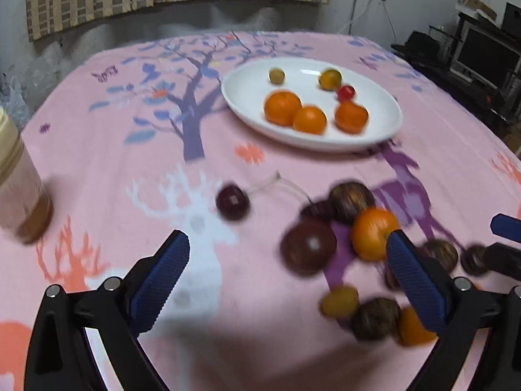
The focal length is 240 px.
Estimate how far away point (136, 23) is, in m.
0.770
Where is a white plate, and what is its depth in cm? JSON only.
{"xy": [245, 88], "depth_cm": 33.8}
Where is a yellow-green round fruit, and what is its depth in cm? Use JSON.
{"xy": [340, 304], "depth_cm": 13.4}
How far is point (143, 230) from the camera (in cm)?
17.0
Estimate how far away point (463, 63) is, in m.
1.140
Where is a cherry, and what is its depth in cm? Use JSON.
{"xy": [232, 200], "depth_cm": 18.2}
